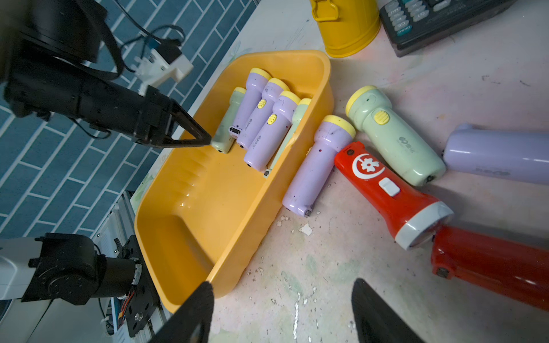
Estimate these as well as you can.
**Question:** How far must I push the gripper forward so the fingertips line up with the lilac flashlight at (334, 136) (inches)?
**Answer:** Something like 7 inches.

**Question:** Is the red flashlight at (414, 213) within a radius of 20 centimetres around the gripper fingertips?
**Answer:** Yes

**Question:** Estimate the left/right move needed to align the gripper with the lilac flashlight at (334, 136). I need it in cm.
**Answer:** Around 7 centimetres right.

